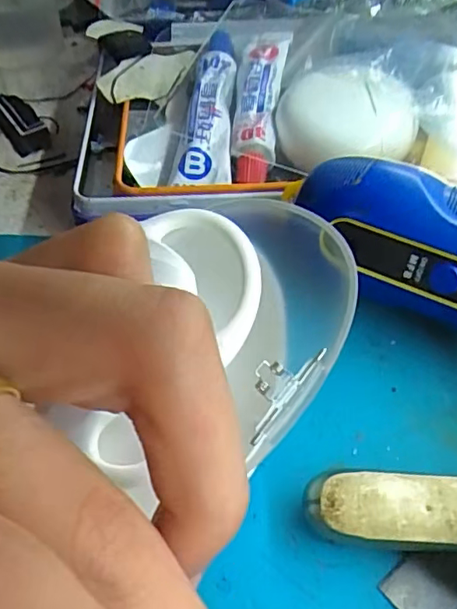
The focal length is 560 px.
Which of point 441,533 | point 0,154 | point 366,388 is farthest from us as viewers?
point 0,154

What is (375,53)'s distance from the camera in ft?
0.659

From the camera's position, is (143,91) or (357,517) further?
(143,91)

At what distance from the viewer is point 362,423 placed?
0.143m

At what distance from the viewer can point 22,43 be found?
254 mm

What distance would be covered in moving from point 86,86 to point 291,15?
9.2cm

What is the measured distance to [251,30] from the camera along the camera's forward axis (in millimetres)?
234

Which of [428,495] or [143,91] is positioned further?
[143,91]

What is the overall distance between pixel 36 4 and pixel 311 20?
12.5 centimetres

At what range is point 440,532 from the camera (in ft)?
0.360

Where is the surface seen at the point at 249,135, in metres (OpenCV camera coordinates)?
(0.007, -0.057, 0.190)

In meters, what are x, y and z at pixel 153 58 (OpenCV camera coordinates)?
(-0.030, -0.099, 0.223)

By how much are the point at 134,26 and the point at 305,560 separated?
0.207m

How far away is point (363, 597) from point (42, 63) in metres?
0.248

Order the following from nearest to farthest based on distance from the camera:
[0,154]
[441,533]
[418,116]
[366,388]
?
[441,533] < [366,388] < [418,116] < [0,154]

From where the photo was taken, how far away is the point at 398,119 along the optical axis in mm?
189

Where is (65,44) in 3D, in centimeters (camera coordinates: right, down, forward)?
(-8.0, -12.8, 27.3)

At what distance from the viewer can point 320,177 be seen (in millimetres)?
152

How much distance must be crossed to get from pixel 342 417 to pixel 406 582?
4.0 centimetres

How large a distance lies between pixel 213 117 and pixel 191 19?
0.247 ft

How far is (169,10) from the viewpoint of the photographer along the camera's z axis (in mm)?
236

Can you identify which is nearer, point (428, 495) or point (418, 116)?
point (428, 495)

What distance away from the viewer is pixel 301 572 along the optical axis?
0.118 metres
